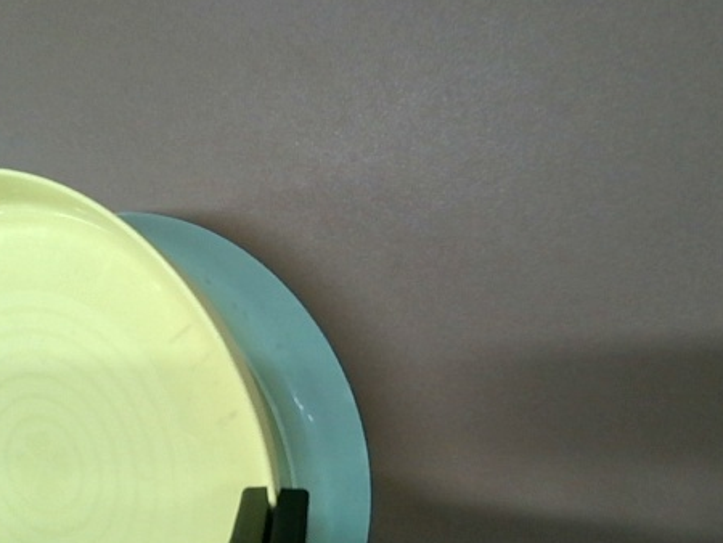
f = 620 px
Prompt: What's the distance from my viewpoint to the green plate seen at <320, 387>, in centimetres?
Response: Close to 19.6 cm.

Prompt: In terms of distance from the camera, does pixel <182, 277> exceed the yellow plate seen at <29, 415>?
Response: no

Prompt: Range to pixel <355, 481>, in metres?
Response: About 0.193 m.

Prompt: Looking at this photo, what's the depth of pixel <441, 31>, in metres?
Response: Its depth is about 0.185 m.

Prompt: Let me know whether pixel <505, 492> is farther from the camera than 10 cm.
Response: yes

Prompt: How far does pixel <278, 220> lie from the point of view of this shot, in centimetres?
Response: Maybe 20.3 cm.

